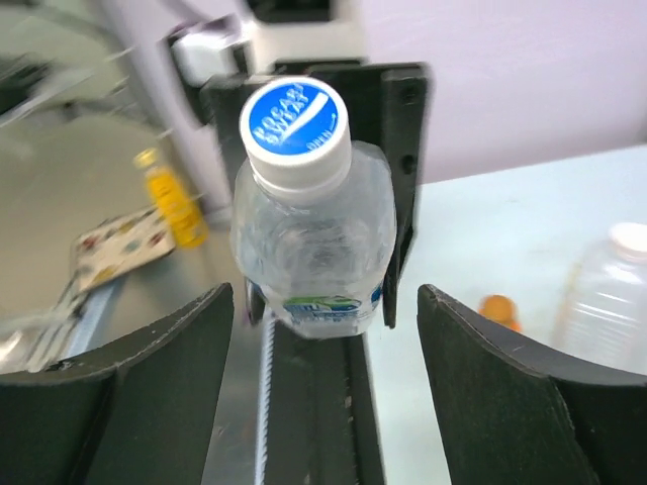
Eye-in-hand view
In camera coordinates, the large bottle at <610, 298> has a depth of 402 mm.
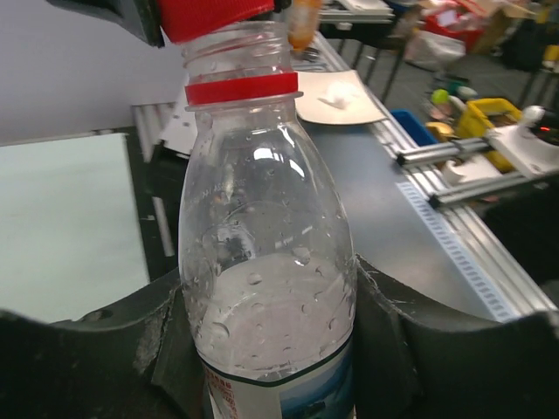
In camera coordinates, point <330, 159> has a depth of 727 mm.
